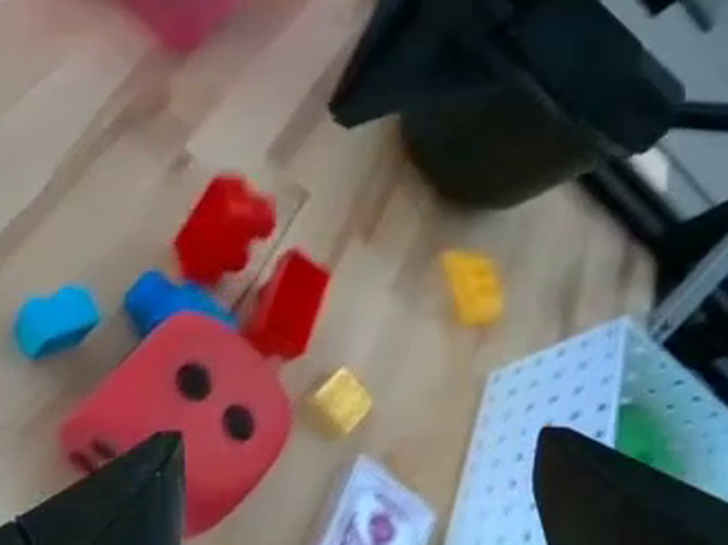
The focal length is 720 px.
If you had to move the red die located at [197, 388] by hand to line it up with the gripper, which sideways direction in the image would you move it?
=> Right.
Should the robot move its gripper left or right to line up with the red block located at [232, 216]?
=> Left.
